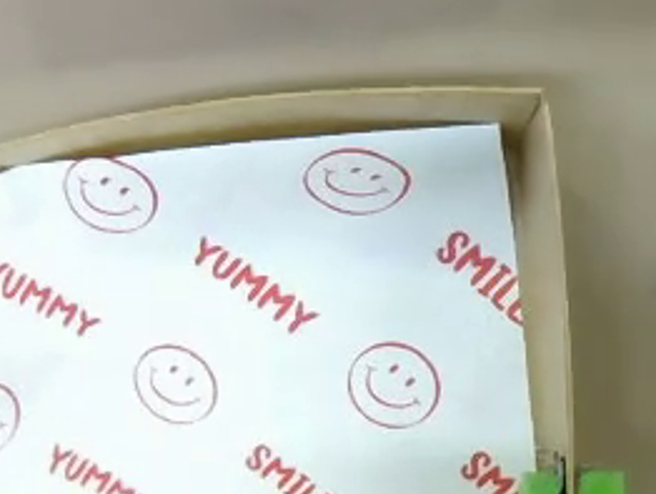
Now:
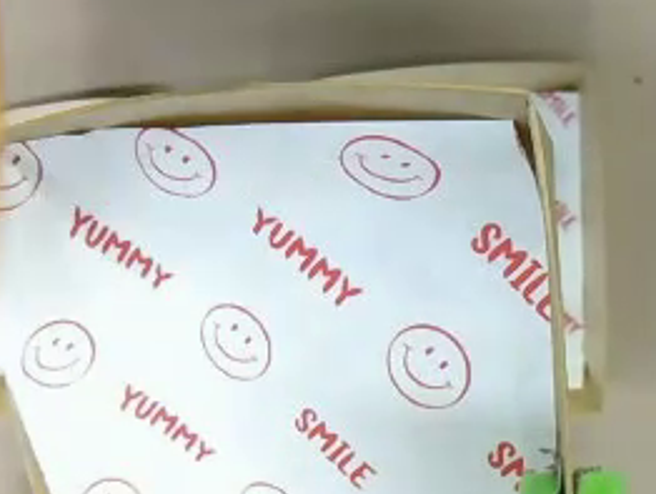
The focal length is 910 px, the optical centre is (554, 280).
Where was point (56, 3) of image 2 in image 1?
out of view
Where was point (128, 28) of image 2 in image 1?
out of view
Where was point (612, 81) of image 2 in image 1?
out of view
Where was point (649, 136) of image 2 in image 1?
out of view
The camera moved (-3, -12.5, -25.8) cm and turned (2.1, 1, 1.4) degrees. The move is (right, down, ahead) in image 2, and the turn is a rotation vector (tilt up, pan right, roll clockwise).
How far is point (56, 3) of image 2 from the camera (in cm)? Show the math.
In image 1: out of view, so can't triangulate
Estimated depth ~ 38.0 cm
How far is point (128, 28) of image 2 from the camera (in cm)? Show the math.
In image 1: out of view, so can't triangulate
Estimated depth ~ 38.1 cm
